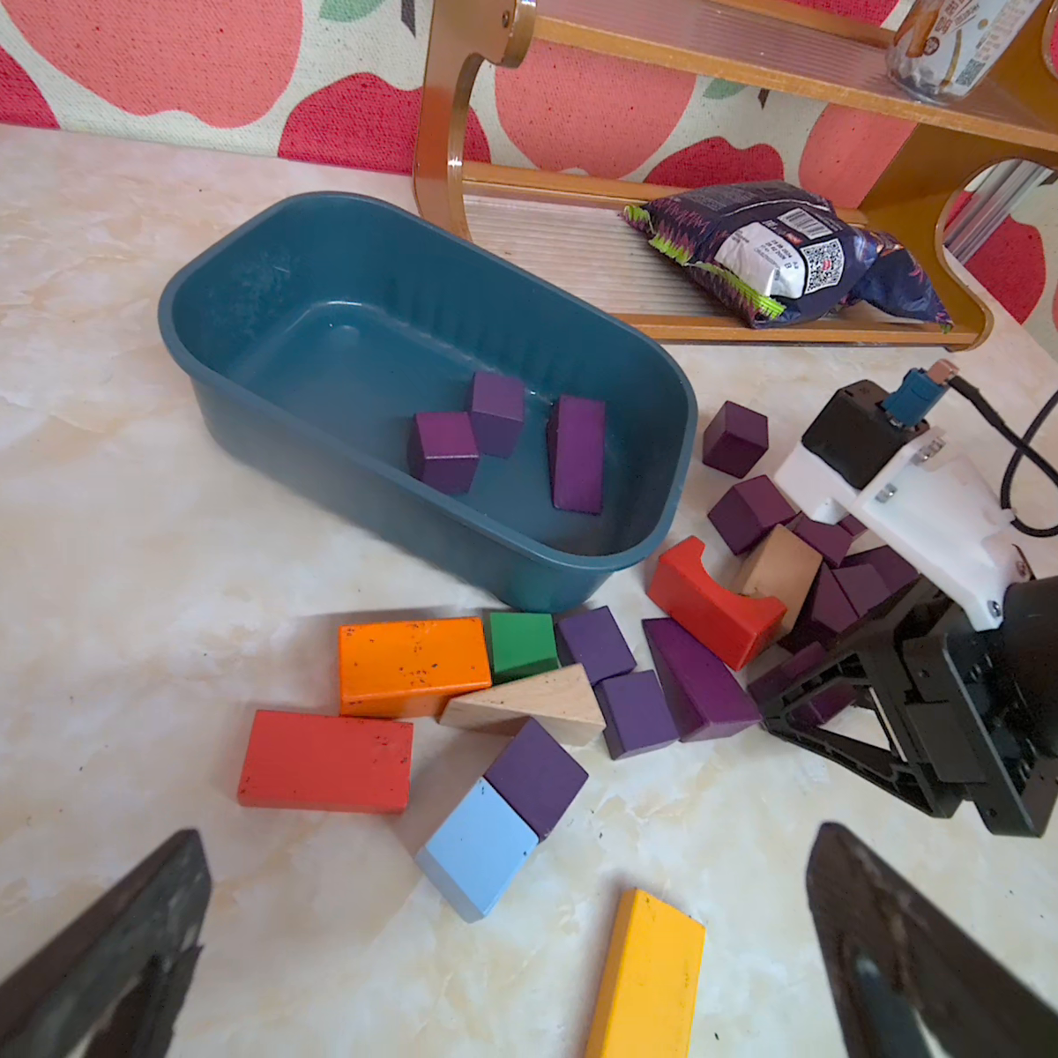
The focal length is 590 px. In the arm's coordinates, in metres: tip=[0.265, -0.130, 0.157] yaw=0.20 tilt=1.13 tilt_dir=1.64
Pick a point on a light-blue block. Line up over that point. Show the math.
Light-blue block: pixel (480, 858)
Going straight down, the gripper lands at: (398, 928)
Offset right in the image ≈ 0.023 m
Offset up in the image ≈ 0.017 m
Image right, in the arm's axes = (cos(yaw), sin(yaw)) = (cos(0.20), sin(0.20)) = (0.980, 0.199)
Image up, in the arm's axes = (-sin(yaw), cos(yaw)) = (-0.199, 0.980)
Move = offset right × image right + offset up × image up = 0.023 × (0.980, 0.199) + 0.017 × (-0.199, 0.980) = (0.019, 0.021) m
New position = tip + move = (0.265, -0.130) + (0.019, 0.021) = (0.284, -0.109) m
Length of the move = √(0.019² + 0.021²) = 0.028 m
Lined up before the move (within 0.02 m)? 0.028 ≥ 0.02, so no
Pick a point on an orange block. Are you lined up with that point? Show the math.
Orange block: pixel (410, 666)
Going straight down, the gripper lands at: (398, 928)
Offset right in the image ≈ -0.006 m (measured in the arm's xy plane; from this camera angle, the point appears right of the landing spot)
Offset up in the image ≈ 0.079 m
Image right, in the arm's axes = (cos(yaw), sin(yaw)) = (cos(0.20), sin(0.20)) = (0.980, 0.199)
Image up, in the arm's axes = (-sin(yaw), cos(yaw)) = (-0.199, 0.980)
Move = offset right × image right + offset up × image up = -0.006 × (0.980, 0.199) + 0.079 × (-0.199, 0.980) = (-0.022, 0.076) m
New position = tip + move = (0.265, -0.130) + (-0.022, 0.076) = (0.243, -0.054) m
Length of the move = √((-0.022)² + 0.076²) = 0.079 m
Lined up (within 0.02 m)? 0.079 ≥ 0.02, so no
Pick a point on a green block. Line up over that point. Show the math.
Green block: pixel (523, 643)
Going straight down, the gripper lands at: (398, 928)
Offset right in the image ≈ 0.045 m
Offset up in the image ≈ 0.100 m
Image right, in the arm's axes = (cos(yaw), sin(yaw)) = (cos(0.20), sin(0.20)) = (0.980, 0.199)
Image up, in the arm's axes = (-sin(yaw), cos(yaw)) = (-0.199, 0.980)
Move = offset right × image right + offset up × image up = 0.045 × (0.980, 0.199) + 0.100 × (-0.199, 0.980) = (0.024, 0.107) m
New position = tip + move = (0.265, -0.130) + (0.024, 0.107) = (0.289, -0.023) m
Length of the move = √(0.024² + 0.107²) = 0.110 m
Lined up before the move (within 0.02 m)? 0.110 ≥ 0.02, so no
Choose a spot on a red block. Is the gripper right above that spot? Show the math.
Red block: pixel (324, 762)
Going straight down, the gripper lands at: (398, 928)
Offset right in the image ≈ -0.033 m
Offset up in the image ≈ 0.047 m
Image right, in the arm's axes = (cos(yaw), sin(yaw)) = (cos(0.20), sin(0.20)) = (0.980, 0.199)
Image up, in the arm's axes = (-sin(yaw), cos(yaw)) = (-0.199, 0.980)
Move = offset right × image right + offset up × image up = -0.033 × (0.980, 0.199) + 0.047 × (-0.199, 0.980) = (-0.042, 0.039) m
New position = tip + move = (0.265, -0.130) + (-0.042, 0.039) = (0.223, -0.091) m
Length of the move = √((-0.042)² + 0.039²) = 0.057 m
Lined up (within 0.02 m)? 0.057 ≥ 0.02, so no
